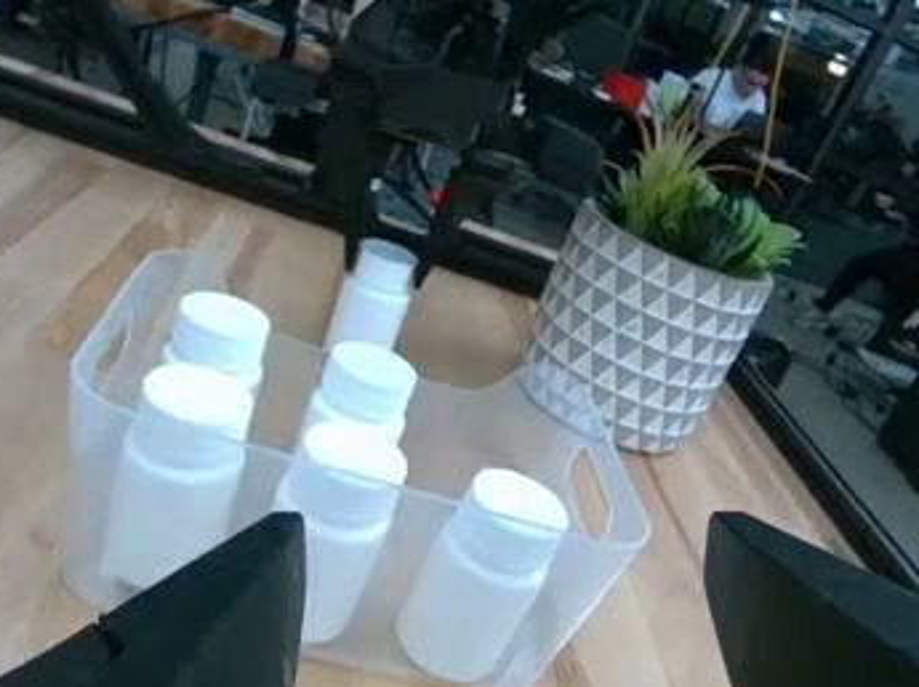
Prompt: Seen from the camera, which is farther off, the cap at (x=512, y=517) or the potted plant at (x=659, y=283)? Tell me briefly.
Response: That's the potted plant.

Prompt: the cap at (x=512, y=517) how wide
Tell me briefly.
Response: Probably around 3.5 centimeters.

